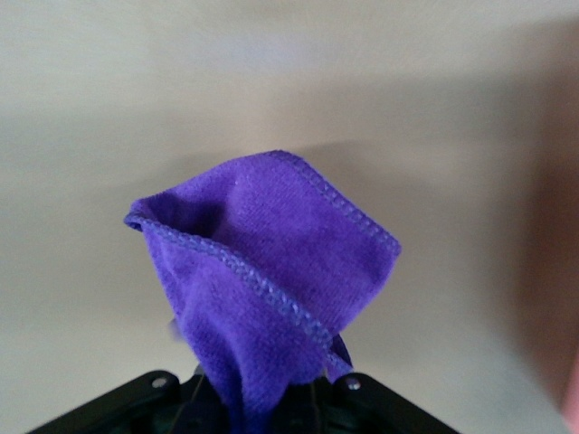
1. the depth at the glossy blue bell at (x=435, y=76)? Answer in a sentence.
No glossy blue bell in view, so I can't say.
2. Tell me how far into the scene the purple cloth at (x=271, y=262) sits, measured from the camera. Answer in a sentence.
The camera is separated from the purple cloth at (x=271, y=262) by 0.119 m.
